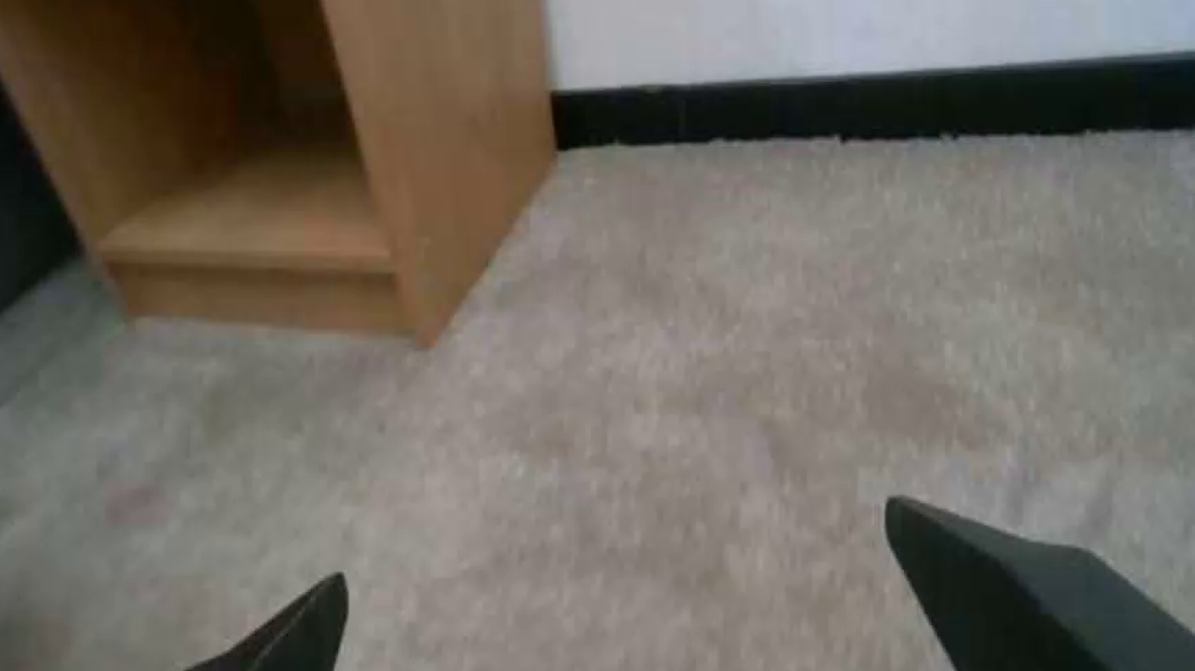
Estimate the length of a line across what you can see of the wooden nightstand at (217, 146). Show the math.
True size ≈ 49.5 cm
Edge pixels: (35, 146), (555, 146)
Size in the image = 555 - 35 = 520 px
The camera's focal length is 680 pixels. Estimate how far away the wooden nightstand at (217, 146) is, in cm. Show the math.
Distance from the camera = focal length * true size / size in the image = 680 * 49.5 / 520 = 64.7 cm
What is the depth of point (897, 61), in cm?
62.8
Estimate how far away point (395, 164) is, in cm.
51.6
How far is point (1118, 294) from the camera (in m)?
0.457
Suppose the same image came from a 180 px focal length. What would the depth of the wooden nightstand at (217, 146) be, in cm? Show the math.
Distance from the camera = focal length * true size / size in the image = 180 * 49.5 / 520 = 17.1 cm
